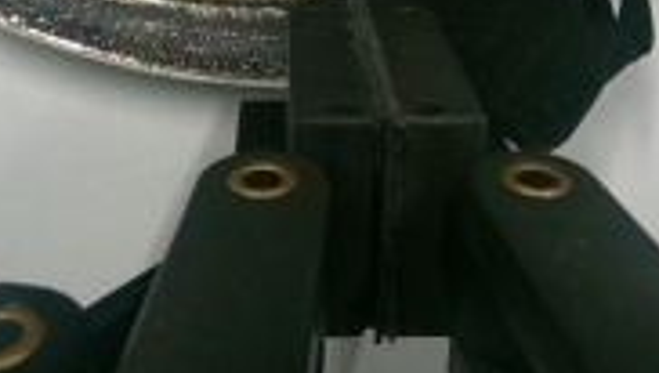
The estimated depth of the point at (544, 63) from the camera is 10cm.
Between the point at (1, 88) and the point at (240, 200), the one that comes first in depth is the point at (240, 200).
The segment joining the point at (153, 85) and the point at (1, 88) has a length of 2cm.
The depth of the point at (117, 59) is 10cm.
